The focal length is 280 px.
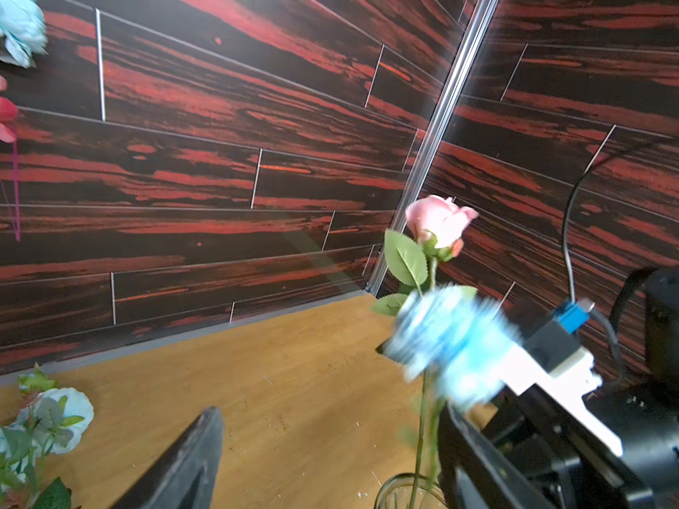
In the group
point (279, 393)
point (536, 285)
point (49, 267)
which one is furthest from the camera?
point (536, 285)

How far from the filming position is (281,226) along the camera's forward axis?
2.052ft

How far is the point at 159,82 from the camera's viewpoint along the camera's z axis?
362 millimetres

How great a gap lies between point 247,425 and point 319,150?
19.80 inches

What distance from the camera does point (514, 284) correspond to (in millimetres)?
709

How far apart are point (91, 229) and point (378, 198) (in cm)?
64.4

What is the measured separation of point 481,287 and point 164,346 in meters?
0.751

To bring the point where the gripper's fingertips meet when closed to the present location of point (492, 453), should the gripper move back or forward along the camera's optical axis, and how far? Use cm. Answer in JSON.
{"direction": "back", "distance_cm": 1.8}

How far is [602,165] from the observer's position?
0.589 metres

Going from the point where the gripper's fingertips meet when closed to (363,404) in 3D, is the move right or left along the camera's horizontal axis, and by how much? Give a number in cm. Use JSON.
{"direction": "right", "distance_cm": 5.4}

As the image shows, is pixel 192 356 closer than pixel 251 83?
No

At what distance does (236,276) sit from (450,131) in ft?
2.184

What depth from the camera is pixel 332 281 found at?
86.3 cm

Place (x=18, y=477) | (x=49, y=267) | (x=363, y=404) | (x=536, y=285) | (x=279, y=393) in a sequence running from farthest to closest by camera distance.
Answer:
(x=536, y=285) → (x=363, y=404) → (x=279, y=393) → (x=49, y=267) → (x=18, y=477)

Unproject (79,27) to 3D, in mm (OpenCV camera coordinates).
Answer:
(-282, -231, 296)

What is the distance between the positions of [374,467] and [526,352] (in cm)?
42.5

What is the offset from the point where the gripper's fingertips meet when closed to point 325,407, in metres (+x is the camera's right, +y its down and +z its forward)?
(-0.023, 0.226, 0.452)

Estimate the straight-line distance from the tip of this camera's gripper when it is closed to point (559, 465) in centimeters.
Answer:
18.4

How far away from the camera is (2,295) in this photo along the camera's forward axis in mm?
356

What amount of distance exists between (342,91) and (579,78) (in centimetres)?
48.0

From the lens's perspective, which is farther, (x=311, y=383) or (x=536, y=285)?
(x=536, y=285)

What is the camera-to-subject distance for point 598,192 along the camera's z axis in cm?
59.6

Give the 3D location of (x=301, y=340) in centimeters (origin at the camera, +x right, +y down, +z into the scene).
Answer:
(-9.3, 19.4, 67.6)

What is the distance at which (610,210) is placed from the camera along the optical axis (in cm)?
58.4

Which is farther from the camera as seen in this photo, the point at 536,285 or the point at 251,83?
the point at 536,285

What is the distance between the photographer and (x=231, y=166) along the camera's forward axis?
1.581ft

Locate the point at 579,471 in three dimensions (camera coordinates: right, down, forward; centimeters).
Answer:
(14.8, 12.6, 18.4)
